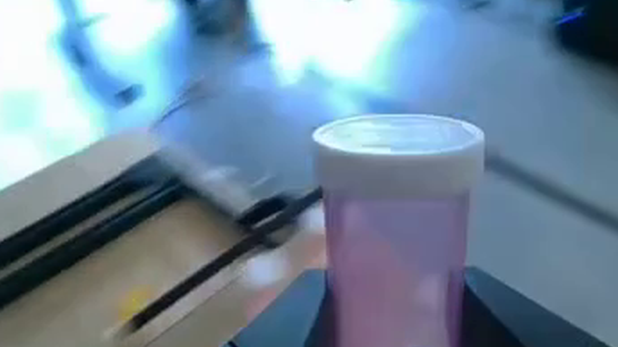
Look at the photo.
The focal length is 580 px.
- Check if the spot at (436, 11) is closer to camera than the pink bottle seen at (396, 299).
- No.
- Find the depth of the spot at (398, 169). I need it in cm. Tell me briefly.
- The depth of the spot at (398, 169) is 8.1 cm.
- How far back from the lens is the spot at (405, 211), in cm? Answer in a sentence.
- The distance between the lens and the spot at (405, 211) is 8.4 cm.
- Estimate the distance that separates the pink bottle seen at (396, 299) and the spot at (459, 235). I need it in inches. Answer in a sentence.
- Measured point to point, the pink bottle seen at (396, 299) and the spot at (459, 235) are 0.6 in apart.
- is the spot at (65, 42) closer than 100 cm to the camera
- No.
